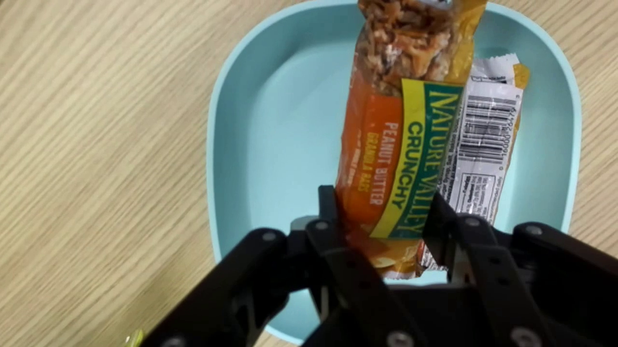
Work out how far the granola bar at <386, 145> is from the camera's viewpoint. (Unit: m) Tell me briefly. 0.126 metres or so.
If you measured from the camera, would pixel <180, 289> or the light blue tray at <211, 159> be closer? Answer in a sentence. The light blue tray at <211, 159> is nearer the lens.
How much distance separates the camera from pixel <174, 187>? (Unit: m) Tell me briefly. Roughly 0.214 metres.
